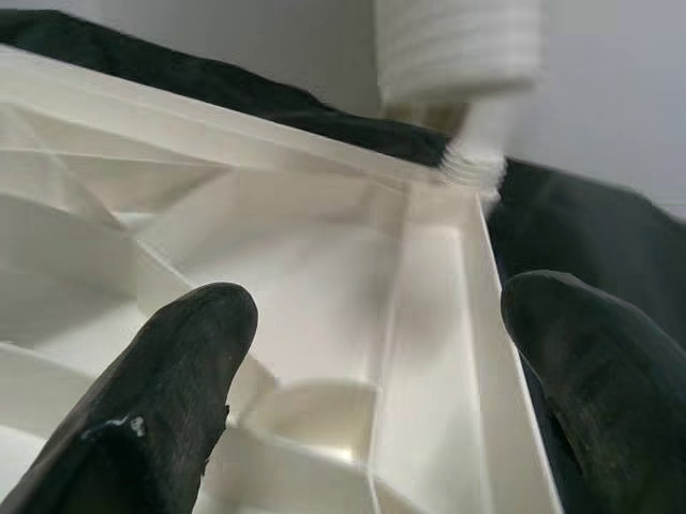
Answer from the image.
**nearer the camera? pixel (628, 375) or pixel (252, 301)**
Going with pixel (628, 375).

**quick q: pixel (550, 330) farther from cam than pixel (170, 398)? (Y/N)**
Y.

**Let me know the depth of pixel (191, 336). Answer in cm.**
The camera is 7.1 centimeters from pixel (191, 336).

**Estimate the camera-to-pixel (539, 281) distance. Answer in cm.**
Estimated at 9.2 centimeters.

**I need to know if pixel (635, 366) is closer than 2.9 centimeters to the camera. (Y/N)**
N.

